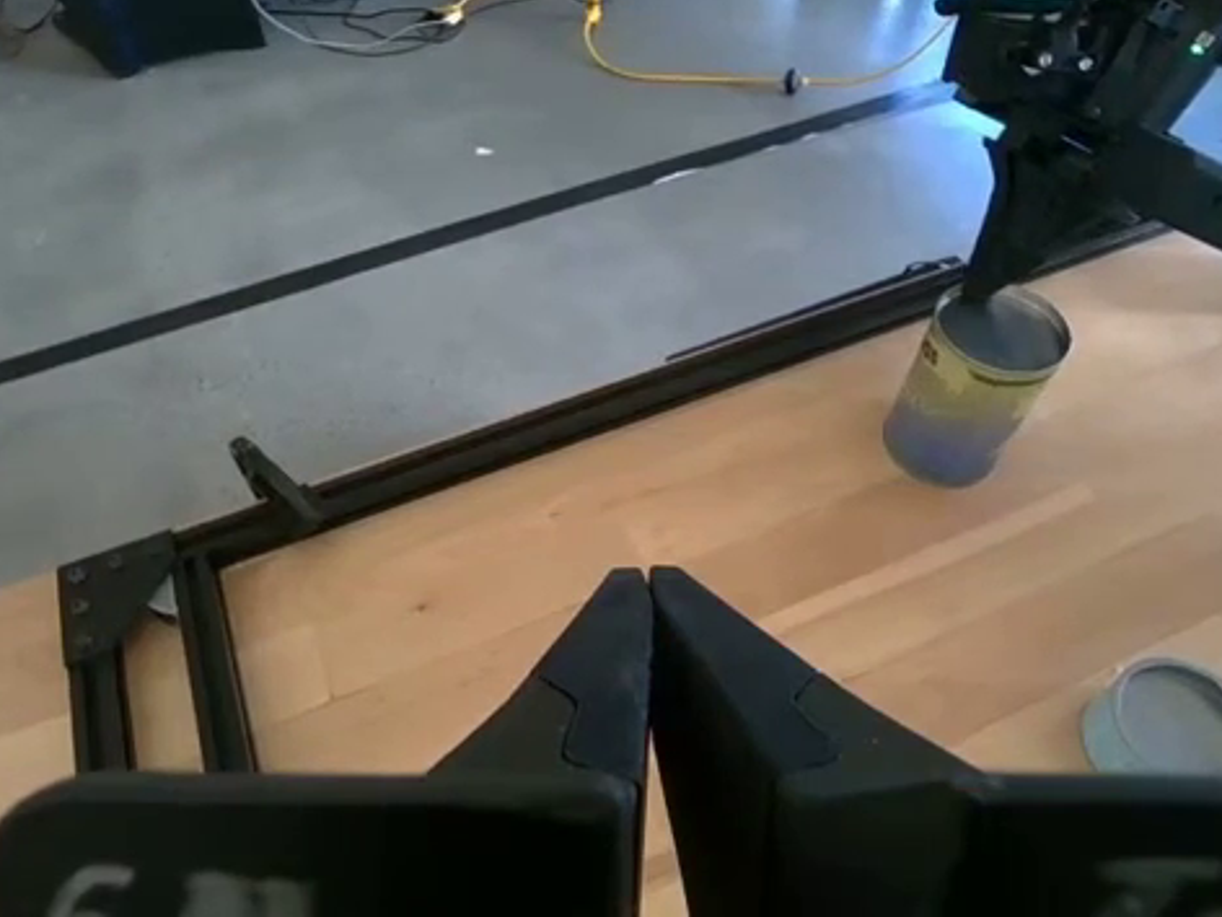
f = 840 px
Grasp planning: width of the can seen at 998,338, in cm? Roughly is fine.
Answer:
7 cm
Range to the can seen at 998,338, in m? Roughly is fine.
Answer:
0.44 m
